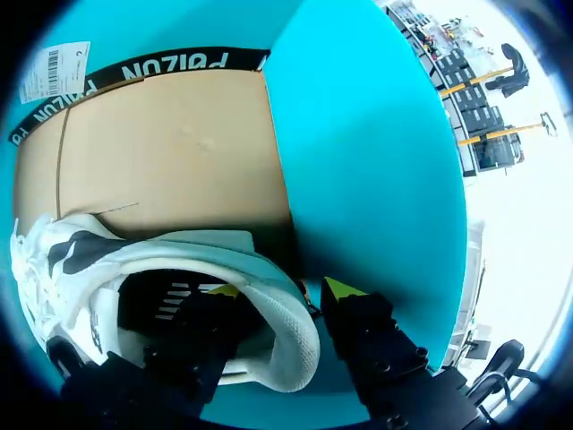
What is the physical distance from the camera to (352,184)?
0.10 metres

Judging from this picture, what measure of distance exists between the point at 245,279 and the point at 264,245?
95mm

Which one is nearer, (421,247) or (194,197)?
(421,247)

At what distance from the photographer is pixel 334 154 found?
11.3 centimetres

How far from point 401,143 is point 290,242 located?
0.445ft

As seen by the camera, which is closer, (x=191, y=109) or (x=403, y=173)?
(x=403, y=173)

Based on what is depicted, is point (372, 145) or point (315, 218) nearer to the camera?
point (372, 145)

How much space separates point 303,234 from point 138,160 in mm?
168

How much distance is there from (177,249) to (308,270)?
0.13m

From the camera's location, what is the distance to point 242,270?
8.0cm

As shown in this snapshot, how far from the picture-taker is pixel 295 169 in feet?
0.53

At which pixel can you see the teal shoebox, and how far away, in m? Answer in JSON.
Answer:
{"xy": [358, 134], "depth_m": 0.092}

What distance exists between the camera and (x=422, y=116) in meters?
0.06

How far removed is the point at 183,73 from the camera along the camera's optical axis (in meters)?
0.14

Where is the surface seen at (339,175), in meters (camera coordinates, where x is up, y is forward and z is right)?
(0.022, 0.113, 0.032)

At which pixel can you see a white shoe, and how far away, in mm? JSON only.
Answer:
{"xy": [180, 260], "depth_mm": 71}

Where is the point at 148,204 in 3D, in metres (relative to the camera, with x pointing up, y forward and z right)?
(0.006, 0.129, -0.119)

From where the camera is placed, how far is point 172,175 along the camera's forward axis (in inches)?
5.53

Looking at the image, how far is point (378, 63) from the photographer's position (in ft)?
0.21
